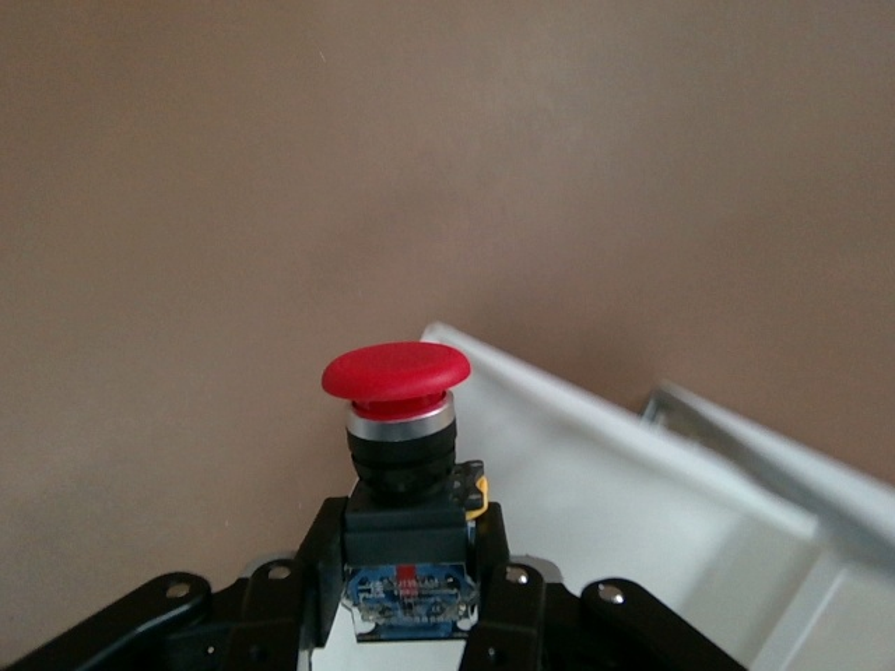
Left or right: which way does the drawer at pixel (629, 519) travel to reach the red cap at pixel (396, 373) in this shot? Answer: Left
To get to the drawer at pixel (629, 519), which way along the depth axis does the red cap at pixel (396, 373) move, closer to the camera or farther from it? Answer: Farther
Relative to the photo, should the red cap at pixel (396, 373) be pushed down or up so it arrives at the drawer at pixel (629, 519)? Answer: Down
